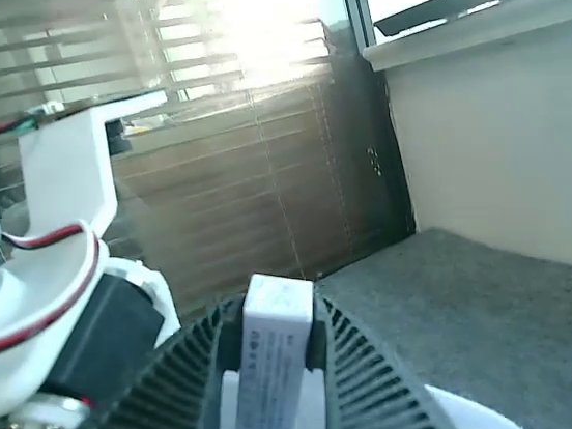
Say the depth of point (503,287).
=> 49.2 cm.
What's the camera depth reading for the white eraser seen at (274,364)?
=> 11.7 cm.
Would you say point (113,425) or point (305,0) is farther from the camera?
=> Point (305,0).
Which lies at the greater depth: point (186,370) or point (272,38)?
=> Point (272,38).
